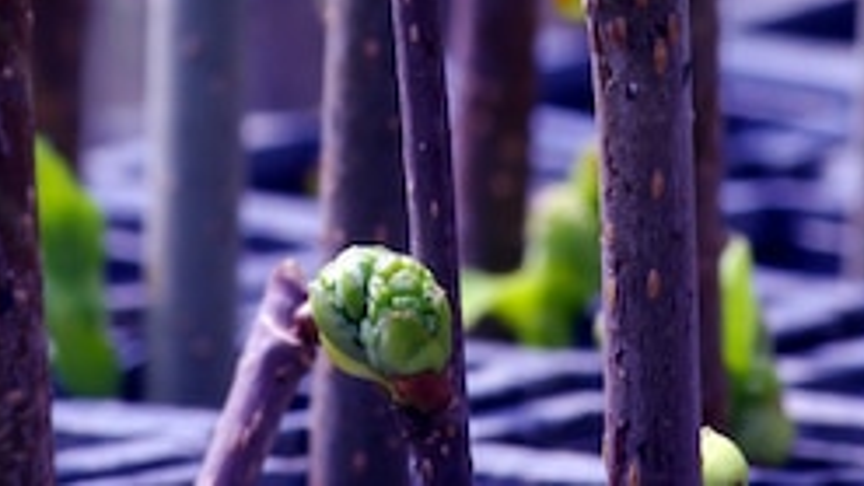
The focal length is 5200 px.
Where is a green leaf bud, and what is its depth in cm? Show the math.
Location: (383, 316)
Edge pixels: (330, 263), (438, 372)
Size in the image = √((438 - 330)² + (372 - 263)²) = 153 px
True size ≈ 1.5 cm
Distance from the camera = focal length · true size / size in the image = 5200 · 1.5 / 153 = 51.0 cm
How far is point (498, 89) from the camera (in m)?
0.707
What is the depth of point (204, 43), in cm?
67.0
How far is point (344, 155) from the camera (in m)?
0.595
